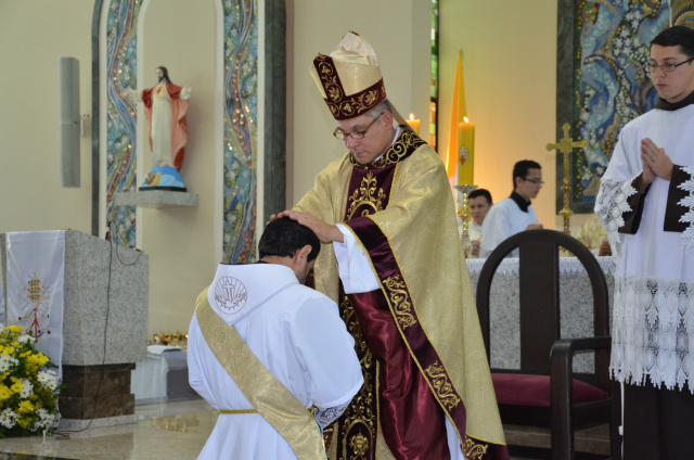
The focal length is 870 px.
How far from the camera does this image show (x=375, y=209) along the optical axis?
3.19 meters

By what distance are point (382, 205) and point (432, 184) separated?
9.4 inches

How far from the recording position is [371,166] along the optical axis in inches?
127

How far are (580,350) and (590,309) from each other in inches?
46.7

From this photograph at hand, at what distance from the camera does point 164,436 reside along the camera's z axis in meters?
5.23

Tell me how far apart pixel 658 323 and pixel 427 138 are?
15.6 ft

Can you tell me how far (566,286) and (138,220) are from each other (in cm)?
635

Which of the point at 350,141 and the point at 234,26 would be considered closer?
the point at 350,141

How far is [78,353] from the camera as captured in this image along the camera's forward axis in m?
5.49

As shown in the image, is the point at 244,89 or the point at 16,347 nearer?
the point at 16,347

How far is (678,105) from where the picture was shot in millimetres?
3189

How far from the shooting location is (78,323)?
550 cm

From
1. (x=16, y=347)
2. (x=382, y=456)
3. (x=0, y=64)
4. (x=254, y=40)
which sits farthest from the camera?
(x=0, y=64)

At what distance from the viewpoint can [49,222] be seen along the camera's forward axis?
1118 cm

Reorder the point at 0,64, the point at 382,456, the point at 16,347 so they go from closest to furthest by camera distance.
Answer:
the point at 382,456 → the point at 16,347 → the point at 0,64

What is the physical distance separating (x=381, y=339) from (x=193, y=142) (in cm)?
661

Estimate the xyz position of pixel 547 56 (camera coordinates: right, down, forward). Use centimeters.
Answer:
(212, -184, 923)

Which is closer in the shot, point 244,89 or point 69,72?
point 244,89

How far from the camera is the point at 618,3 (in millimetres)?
7891

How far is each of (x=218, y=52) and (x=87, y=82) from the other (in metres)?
2.44

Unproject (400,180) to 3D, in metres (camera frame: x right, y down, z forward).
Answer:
(0.19, -0.18, 3.12)

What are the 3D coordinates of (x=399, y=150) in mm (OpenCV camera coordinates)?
(193, -293, 3195)

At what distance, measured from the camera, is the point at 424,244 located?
116 inches
